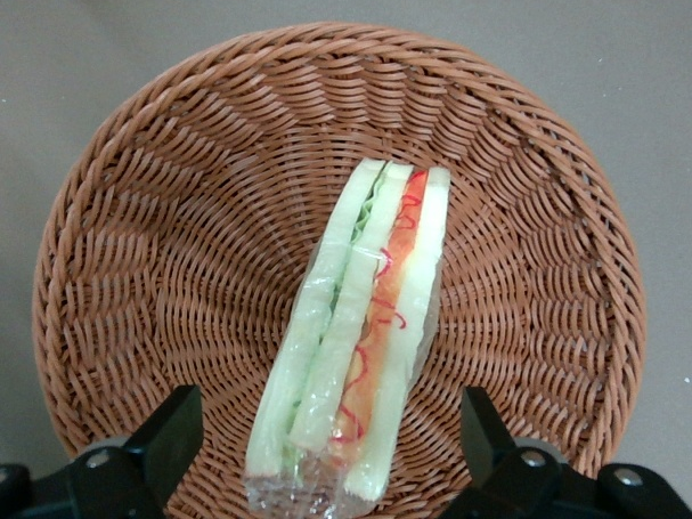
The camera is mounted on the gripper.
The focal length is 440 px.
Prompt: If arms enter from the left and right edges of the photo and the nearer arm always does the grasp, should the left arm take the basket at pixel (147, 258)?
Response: yes

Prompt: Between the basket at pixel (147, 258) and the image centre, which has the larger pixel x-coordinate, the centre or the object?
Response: the centre

